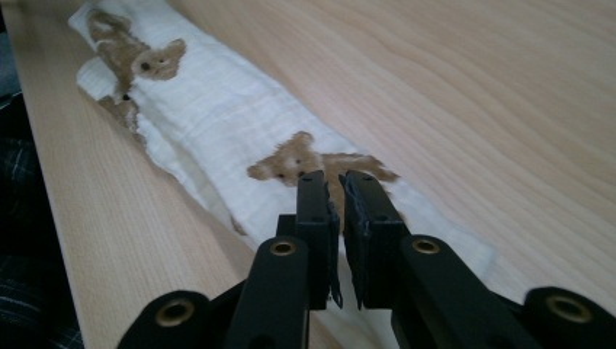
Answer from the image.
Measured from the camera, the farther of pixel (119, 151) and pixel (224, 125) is pixel (119, 151).
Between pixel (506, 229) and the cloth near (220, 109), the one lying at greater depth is the cloth near (220, 109).
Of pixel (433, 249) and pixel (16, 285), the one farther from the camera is pixel (16, 285).
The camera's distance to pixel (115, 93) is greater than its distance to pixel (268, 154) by 5.0 centimetres.
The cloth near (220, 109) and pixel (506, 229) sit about 15.4 centimetres from each other.
